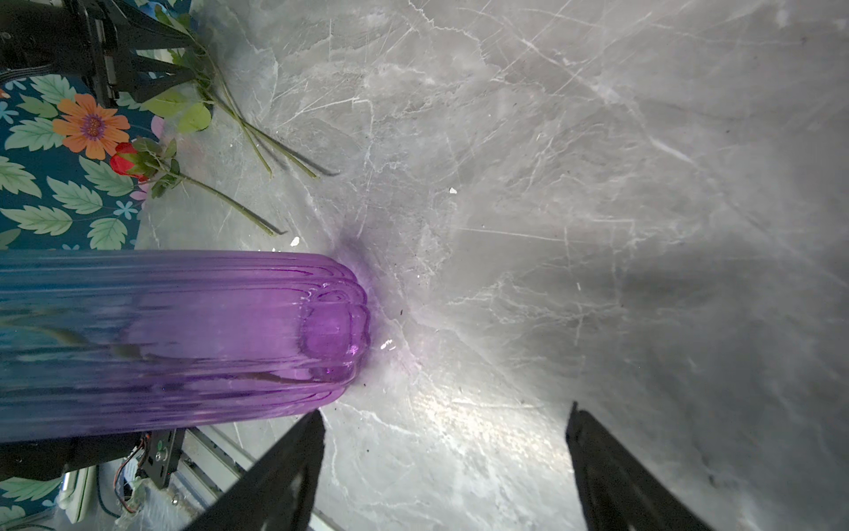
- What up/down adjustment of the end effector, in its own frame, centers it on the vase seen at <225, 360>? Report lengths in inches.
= down: 1.2
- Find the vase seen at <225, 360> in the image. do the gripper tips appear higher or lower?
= lower
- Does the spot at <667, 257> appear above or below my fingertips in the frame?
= above
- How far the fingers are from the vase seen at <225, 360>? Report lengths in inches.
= 5.3
